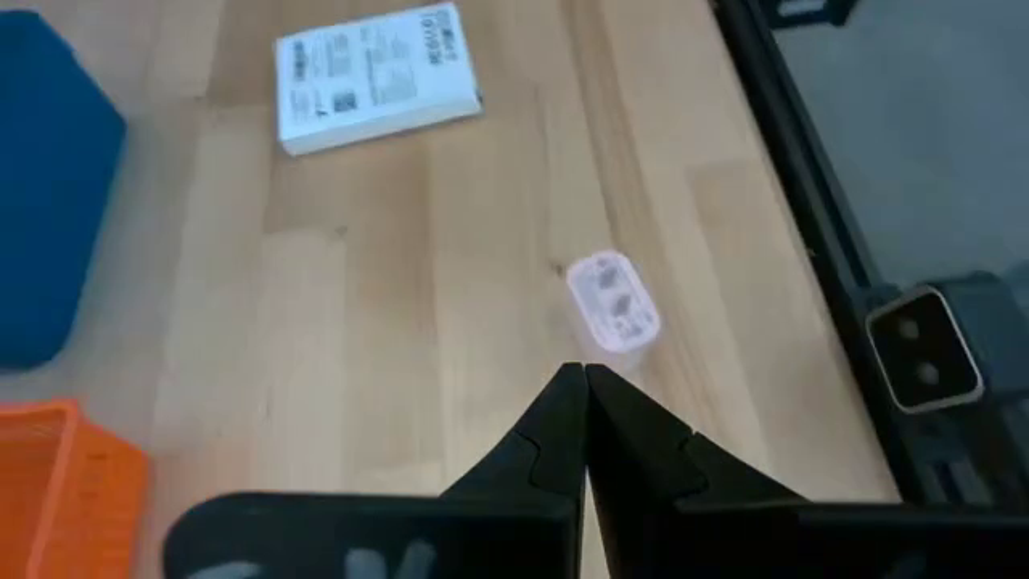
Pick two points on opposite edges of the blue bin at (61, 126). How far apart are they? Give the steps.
Real size ≈ 16.5 cm
Edge pixels: (62, 41), (62, 348)
Apparent size = 348 − 41 = 307 px
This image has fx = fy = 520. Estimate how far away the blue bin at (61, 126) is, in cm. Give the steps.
Distance = focal length × real size / apparent size = 520 × 16.5 / 307 = 27.9 cm
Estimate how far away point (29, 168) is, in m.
0.252
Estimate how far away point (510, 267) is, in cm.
26.9
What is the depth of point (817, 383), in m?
0.236
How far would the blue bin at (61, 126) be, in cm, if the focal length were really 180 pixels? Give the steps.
Distance = focal length × real size / apparent size = 180 × 16.5 / 307 = 9.7 cm
